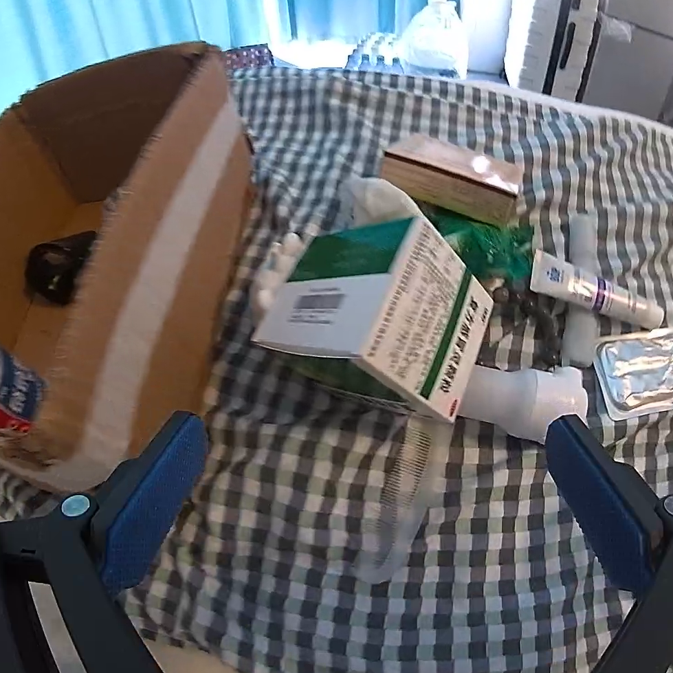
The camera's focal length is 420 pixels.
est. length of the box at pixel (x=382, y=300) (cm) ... 11.1
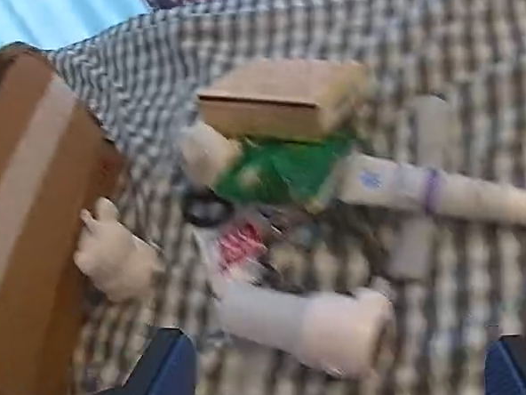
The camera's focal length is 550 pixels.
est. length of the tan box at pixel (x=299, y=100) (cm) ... 11.9
